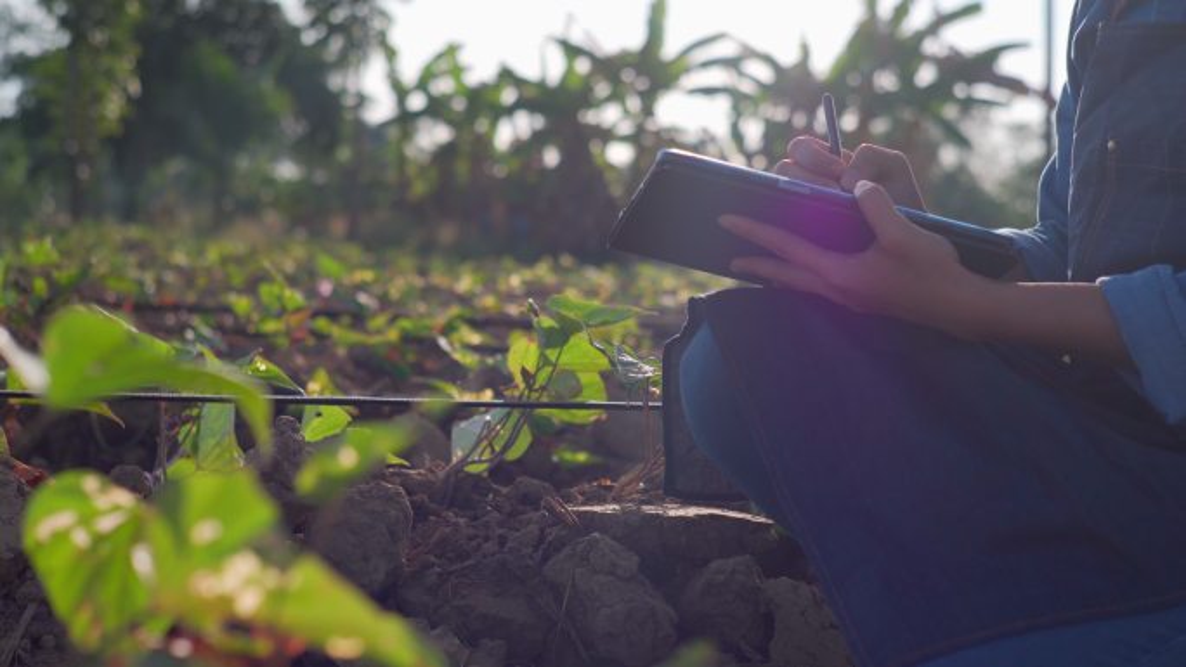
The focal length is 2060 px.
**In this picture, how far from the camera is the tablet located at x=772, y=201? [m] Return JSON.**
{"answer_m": 1.254}

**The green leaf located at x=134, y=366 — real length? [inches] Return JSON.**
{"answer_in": 3.6}

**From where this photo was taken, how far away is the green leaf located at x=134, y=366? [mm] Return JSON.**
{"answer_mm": 799}

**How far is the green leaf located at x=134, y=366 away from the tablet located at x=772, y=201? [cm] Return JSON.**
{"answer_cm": 54.6}

